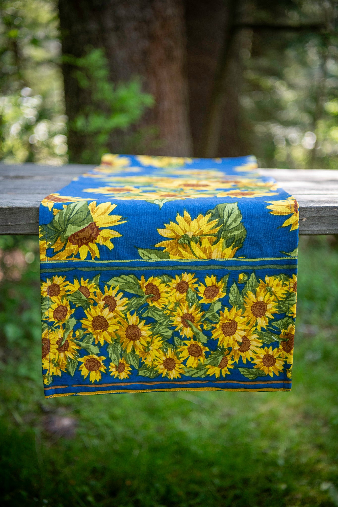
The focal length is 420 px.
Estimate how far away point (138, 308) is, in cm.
60.2
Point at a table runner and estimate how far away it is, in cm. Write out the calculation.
Location: (167, 278)
Endpoints: (41, 298), (295, 257)
Span in pixels = √((295 − 41)² + (298 − 257)²) = 257 px
Physical span ≈ 36.5 cm
Distance from the camera = focal length × physical span / span in pixels = 420 × 36.5 / 257 = 59.6 cm
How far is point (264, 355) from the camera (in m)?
0.61
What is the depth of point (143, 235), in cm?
58.6
